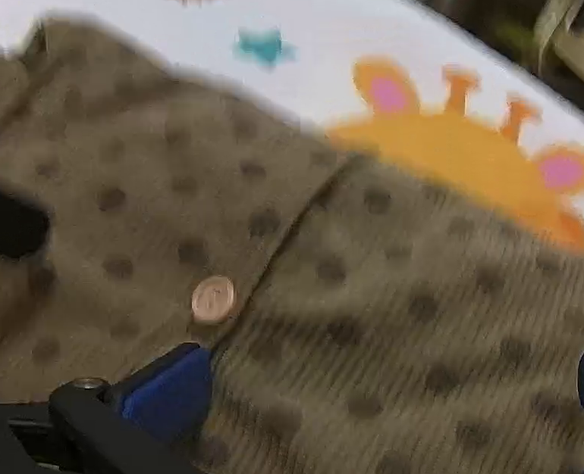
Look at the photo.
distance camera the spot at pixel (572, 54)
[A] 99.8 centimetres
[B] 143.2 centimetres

[A]

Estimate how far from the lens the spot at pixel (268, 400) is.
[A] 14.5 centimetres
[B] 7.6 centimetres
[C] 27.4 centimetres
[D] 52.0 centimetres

[A]

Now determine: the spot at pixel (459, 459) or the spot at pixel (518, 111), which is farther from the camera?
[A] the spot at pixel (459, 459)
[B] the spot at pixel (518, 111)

[B]

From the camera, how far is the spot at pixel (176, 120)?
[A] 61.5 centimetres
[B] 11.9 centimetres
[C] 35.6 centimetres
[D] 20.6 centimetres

[D]

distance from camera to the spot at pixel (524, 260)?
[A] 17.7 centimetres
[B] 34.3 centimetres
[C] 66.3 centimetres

[A]

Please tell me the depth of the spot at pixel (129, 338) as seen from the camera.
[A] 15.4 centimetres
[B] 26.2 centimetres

[A]

